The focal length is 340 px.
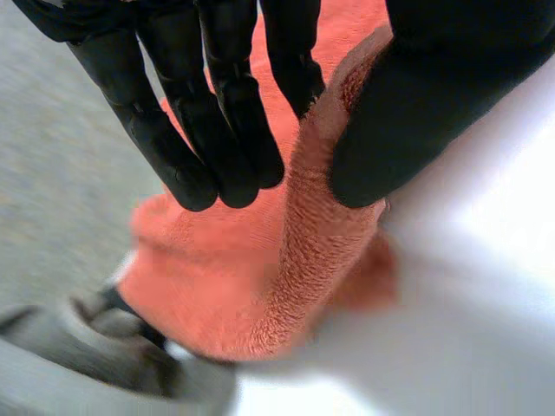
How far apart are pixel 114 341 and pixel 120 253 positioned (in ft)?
1.364

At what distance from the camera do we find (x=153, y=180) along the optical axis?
57.9 centimetres

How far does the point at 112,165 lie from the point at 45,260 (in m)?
0.174

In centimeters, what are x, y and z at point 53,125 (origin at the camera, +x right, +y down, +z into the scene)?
(-33.0, -12.6, 49.6)

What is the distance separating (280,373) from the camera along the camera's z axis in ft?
0.634

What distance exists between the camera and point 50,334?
0.178 m

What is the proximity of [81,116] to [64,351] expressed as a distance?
445 millimetres

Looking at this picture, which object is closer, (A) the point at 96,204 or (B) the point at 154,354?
(B) the point at 154,354

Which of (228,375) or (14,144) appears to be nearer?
(228,375)

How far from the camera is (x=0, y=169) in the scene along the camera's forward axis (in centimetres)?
46.8

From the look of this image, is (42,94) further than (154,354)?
Yes

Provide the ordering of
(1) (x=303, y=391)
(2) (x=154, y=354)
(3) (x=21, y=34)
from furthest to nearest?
1. (3) (x=21, y=34)
2. (2) (x=154, y=354)
3. (1) (x=303, y=391)

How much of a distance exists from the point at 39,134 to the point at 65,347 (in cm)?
43.2

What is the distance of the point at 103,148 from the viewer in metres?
0.534

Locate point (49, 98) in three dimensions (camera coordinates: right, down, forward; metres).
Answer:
(-0.332, -0.164, 0.490)

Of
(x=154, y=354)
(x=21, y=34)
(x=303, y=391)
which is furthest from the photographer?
(x=21, y=34)

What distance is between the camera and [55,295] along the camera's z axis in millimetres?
518

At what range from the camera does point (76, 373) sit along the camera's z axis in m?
0.169

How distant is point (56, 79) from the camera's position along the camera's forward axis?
493 mm

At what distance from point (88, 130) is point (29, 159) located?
0.295 feet

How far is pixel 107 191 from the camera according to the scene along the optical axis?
0.543m

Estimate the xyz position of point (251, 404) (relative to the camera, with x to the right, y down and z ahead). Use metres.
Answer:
(-0.016, 0.111, 0.194)
